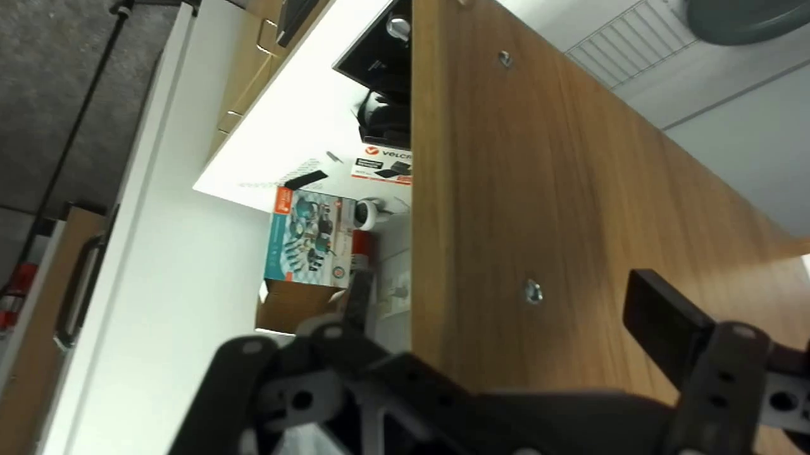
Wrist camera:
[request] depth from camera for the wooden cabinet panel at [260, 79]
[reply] 1121 millimeters
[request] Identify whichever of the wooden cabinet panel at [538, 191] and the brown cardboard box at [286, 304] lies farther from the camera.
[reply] The brown cardboard box
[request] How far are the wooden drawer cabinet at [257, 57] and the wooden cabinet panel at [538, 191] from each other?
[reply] 1288 millimeters
